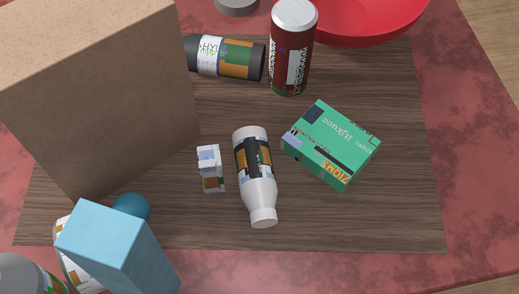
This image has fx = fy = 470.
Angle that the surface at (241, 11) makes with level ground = 90°
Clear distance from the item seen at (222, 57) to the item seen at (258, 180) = 8 cm
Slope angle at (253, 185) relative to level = 19°
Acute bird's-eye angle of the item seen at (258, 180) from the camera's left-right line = 81°
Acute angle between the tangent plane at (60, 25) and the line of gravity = 90°
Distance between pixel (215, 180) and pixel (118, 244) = 21 cm
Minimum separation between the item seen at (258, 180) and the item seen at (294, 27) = 7 cm
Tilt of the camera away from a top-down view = 29°
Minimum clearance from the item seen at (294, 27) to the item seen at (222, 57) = 1 cm
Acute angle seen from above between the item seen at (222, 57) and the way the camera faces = 81°
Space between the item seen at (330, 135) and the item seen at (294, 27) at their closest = 3 cm
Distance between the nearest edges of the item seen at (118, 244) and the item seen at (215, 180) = 10 cm
